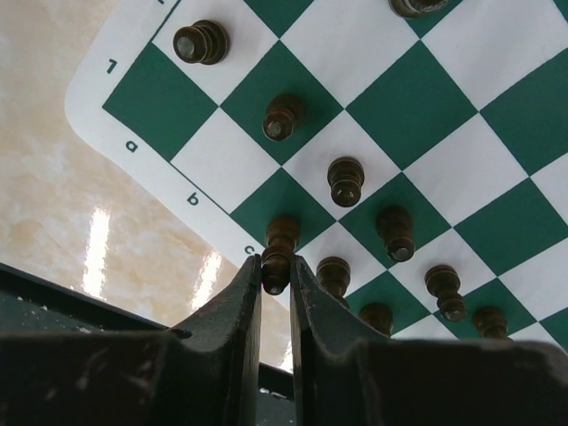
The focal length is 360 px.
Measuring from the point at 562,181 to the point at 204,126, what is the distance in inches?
6.05

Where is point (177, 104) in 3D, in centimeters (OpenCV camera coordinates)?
(-4.6, -4.7, 15.6)

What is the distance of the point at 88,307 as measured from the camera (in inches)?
9.09

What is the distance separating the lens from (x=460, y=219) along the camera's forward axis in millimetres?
163

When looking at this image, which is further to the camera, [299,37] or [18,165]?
[18,165]

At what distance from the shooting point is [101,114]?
6.40 inches

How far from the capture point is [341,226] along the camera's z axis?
17.3cm

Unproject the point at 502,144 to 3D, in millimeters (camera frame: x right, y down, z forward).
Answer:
(89, -28, 146)

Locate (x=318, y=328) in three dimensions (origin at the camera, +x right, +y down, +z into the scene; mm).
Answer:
(7, 25, 78)

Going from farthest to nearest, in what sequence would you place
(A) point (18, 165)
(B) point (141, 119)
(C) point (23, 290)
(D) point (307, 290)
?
(C) point (23, 290) → (A) point (18, 165) → (B) point (141, 119) → (D) point (307, 290)

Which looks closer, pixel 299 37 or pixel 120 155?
pixel 299 37

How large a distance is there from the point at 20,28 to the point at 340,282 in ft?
0.586

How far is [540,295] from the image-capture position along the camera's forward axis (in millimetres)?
175

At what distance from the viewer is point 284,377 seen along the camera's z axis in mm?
233

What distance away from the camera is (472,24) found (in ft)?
0.420

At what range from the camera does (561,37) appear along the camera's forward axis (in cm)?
12.5

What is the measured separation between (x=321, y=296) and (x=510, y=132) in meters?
0.107

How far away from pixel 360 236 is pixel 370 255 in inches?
0.46

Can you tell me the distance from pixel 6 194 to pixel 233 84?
0.462 feet

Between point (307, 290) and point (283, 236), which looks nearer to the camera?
point (307, 290)

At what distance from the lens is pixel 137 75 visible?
0.153m

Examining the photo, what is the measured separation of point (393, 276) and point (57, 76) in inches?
7.15

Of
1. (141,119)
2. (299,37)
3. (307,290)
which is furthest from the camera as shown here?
(141,119)
